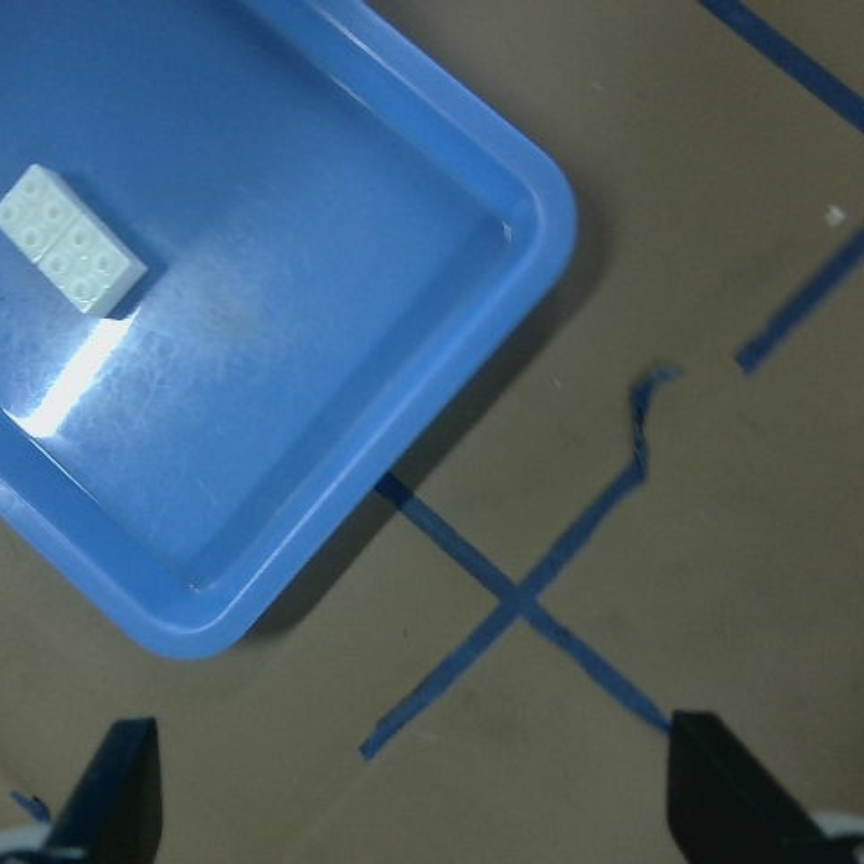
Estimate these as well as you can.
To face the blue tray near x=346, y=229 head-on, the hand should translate 1.3 cm left and 12.8 cm up.
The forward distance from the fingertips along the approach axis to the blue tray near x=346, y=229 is 22.1 cm.
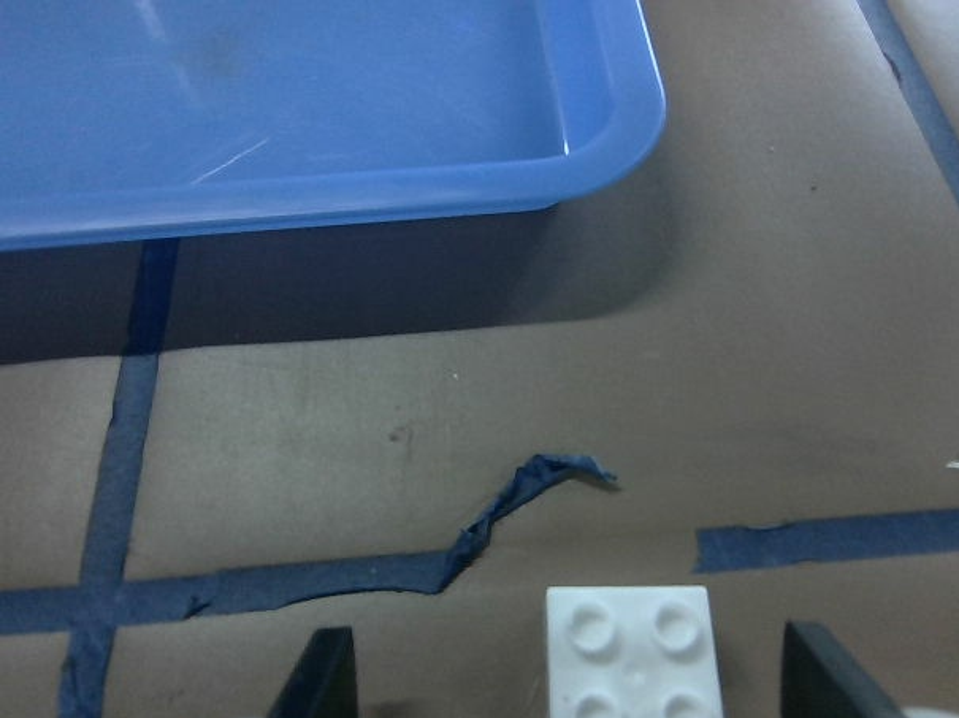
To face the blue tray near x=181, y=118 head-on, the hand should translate 11.9 cm left and 13.6 cm up.
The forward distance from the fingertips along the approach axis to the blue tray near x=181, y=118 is 8.9 cm.
